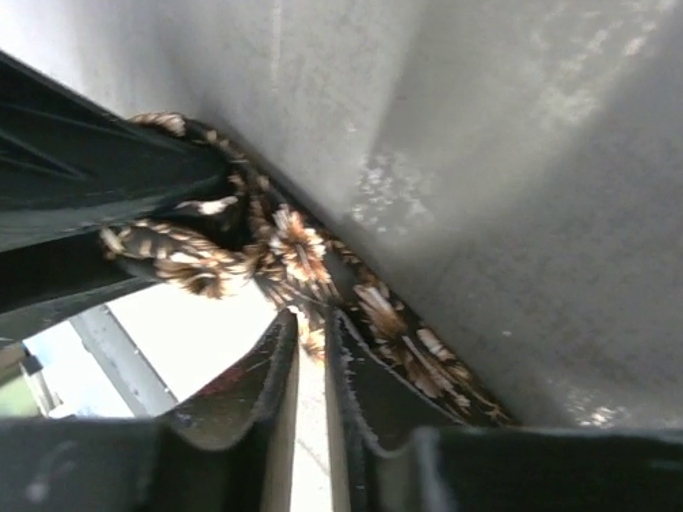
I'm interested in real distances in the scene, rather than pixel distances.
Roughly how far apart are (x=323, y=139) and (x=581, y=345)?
0.070 m

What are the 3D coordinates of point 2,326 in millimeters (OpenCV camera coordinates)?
(-89, 18, 136)

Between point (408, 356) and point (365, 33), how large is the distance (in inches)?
2.87

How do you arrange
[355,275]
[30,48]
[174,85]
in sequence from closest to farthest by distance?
1. [355,275]
2. [174,85]
3. [30,48]

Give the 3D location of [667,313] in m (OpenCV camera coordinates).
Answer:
(0.051, 0.009, 0.085)

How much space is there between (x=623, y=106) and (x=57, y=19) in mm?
210

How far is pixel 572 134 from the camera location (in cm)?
8.2

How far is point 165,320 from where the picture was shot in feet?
0.903

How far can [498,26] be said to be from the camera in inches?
3.25

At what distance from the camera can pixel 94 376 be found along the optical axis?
0.463 meters

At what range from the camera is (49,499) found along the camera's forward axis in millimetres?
31

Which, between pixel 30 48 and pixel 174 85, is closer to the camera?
pixel 174 85

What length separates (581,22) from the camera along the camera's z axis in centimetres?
7.4

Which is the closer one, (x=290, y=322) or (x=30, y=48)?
(x=290, y=322)

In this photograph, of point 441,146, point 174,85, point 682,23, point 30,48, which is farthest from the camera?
point 30,48

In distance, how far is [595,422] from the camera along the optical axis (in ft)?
0.345

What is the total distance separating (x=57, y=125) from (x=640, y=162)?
13.5 cm

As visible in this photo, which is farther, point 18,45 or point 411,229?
point 18,45

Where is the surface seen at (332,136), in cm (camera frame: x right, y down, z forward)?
(-0.2, -2.7, 12.1)

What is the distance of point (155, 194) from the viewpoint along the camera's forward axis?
13.1cm

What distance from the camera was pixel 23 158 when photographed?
0.126 m

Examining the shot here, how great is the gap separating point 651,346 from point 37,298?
14.0cm

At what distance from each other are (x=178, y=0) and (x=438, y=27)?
8.3cm
